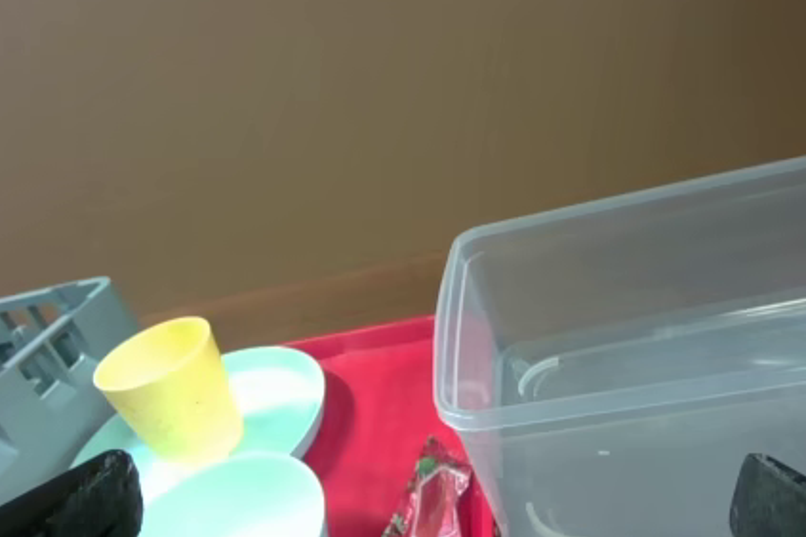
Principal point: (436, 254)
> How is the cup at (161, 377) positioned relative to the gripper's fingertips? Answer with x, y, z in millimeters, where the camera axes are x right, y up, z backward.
-162, -38, -267
